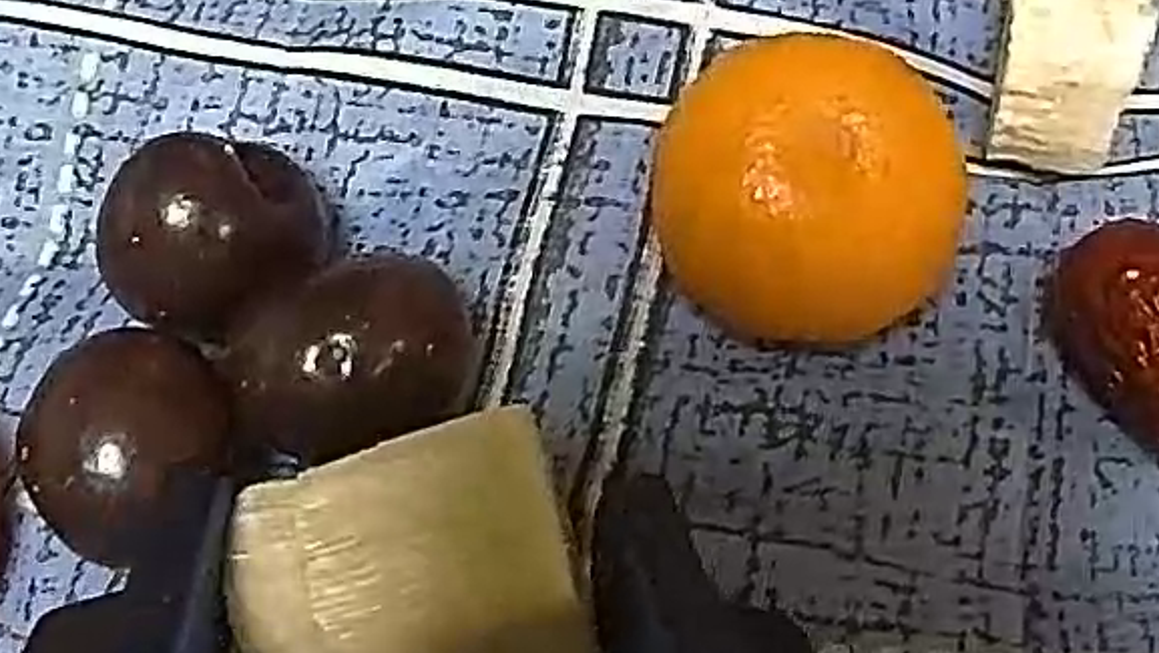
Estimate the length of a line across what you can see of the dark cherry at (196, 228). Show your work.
Real span: about 2.7 cm
Opposite edges: (110, 289), (293, 161)
Span in the image = sqrt((293 - 110)^2 + (289 - 161)^2) = 223 px
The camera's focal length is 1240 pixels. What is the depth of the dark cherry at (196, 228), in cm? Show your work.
Depth = focal length * real span / span in the image = 1240 * 2.7 / 223 = 15.0 cm
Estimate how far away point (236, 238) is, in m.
0.14
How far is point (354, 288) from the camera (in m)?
0.14
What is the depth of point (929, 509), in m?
0.12
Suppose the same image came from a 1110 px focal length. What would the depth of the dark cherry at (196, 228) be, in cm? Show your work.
Depth = focal length * real span / span in the image = 1110 * 2.7 / 223 = 13.4 cm
